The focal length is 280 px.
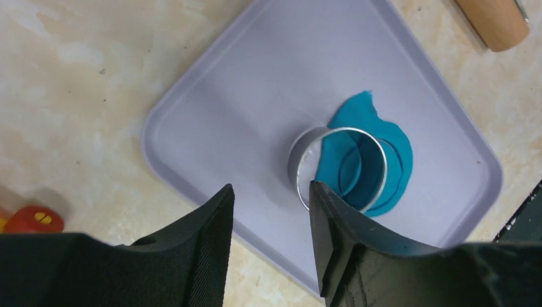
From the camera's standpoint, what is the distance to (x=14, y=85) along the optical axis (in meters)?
0.170

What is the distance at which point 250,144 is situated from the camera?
0.217 meters

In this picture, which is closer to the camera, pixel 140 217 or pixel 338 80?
pixel 140 217

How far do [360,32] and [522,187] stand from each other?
0.907 feet

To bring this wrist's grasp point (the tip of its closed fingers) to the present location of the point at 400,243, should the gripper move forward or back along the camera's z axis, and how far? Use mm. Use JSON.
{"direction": "back", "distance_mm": 71}

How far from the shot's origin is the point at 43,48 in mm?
172

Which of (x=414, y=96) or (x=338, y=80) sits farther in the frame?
(x=414, y=96)

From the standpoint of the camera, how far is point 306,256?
247 millimetres

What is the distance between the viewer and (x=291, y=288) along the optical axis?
250 mm

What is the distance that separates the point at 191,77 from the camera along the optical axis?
197mm

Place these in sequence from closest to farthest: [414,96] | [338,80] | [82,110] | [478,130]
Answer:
[82,110]
[338,80]
[414,96]
[478,130]

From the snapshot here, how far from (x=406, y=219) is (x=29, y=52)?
0.328 m

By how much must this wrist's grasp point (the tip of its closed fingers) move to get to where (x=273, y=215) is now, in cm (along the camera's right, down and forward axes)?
(-0.1, 3.3, 8.2)

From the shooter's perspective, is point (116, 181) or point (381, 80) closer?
point (116, 181)

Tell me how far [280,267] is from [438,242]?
0.177m

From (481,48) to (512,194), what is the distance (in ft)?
0.570

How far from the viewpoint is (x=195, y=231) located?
0.083 m

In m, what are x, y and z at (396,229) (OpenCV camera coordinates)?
(0.120, 0.075, 0.272)

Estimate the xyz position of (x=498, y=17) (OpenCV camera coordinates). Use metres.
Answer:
(0.200, -0.122, 0.244)

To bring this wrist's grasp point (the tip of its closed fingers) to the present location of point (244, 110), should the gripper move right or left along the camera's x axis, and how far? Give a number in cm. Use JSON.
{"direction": "left", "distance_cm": 2.4}

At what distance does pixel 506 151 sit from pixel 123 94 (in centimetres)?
38.3

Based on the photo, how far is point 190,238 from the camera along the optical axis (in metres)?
0.076

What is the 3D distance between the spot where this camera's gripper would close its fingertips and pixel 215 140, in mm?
80

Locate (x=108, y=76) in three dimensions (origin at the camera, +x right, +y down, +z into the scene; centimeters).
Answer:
(-11.2, -5.2, 18.4)

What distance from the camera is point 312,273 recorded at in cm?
25.2

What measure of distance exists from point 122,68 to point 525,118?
402mm

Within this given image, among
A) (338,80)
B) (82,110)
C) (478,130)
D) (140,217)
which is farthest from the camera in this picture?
(478,130)
